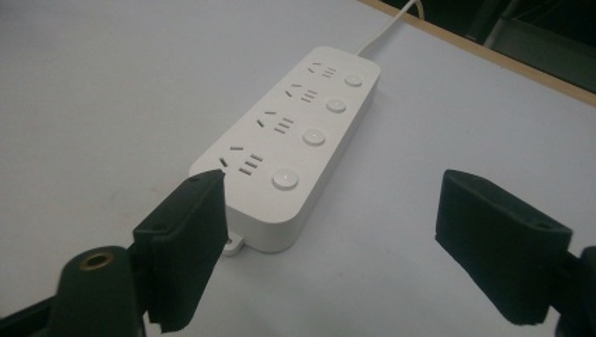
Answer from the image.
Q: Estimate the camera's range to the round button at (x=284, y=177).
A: 173 mm.
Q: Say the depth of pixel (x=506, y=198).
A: 78 mm.
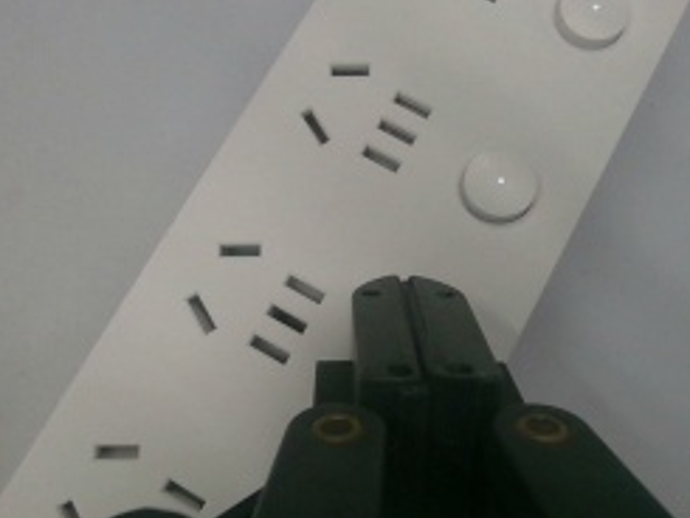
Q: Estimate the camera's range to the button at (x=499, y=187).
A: 116 mm.
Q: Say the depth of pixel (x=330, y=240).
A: 115 mm.
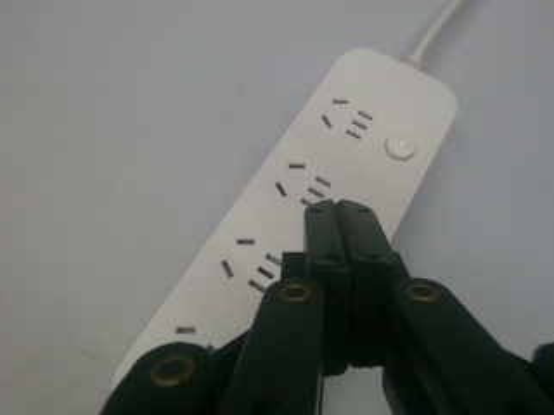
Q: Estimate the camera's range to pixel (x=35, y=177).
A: 205 mm.
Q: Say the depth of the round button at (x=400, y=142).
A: 175 mm.
